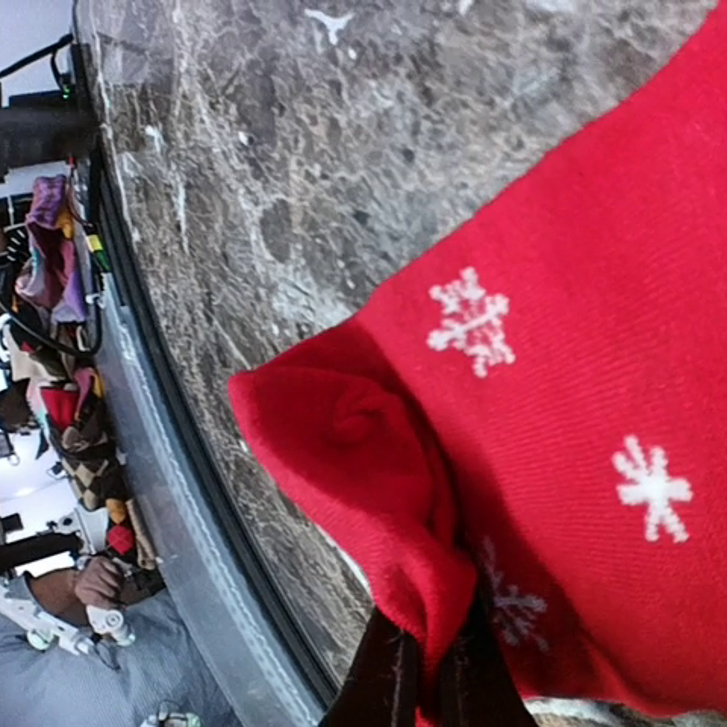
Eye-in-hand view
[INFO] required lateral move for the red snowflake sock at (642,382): Right.
